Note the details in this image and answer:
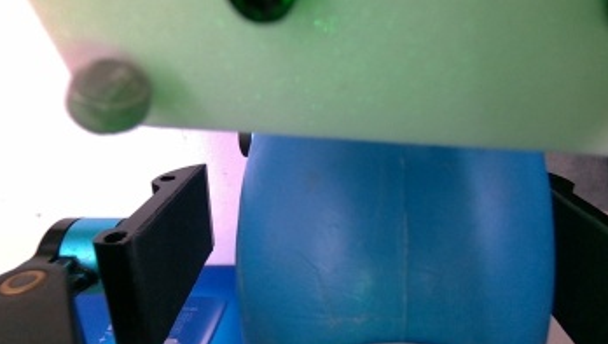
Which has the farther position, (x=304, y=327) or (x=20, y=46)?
(x=20, y=46)

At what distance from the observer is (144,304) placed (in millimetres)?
78

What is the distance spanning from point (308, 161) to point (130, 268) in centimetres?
4.1

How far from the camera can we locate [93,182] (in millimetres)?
326

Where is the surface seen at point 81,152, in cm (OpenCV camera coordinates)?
(-18.2, -1.6, 31.6)

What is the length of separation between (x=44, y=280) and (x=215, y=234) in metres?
0.28

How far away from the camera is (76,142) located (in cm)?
31.3

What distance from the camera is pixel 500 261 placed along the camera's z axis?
6.0cm

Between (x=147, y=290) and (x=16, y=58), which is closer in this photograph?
(x=147, y=290)

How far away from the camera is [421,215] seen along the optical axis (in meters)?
0.06

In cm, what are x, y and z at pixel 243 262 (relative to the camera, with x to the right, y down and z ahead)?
(-1.0, 1.6, 6.6)

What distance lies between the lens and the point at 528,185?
0.210 ft

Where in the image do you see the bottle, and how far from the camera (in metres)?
(397, 266), 0.059 metres

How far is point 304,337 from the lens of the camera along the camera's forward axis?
60 millimetres

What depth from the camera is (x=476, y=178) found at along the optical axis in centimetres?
6.1

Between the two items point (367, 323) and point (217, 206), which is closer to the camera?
point (367, 323)

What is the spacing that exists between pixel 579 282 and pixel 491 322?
0.04m

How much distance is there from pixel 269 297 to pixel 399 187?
0.03 metres
